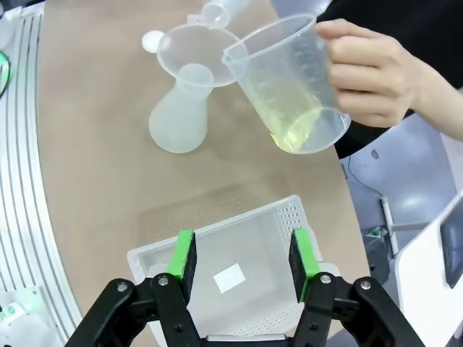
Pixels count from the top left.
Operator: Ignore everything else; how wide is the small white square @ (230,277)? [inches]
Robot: 2.0 in
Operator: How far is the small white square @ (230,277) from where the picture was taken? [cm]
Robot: 44.1 cm
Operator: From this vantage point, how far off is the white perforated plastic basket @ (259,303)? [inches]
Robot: 17.7 in
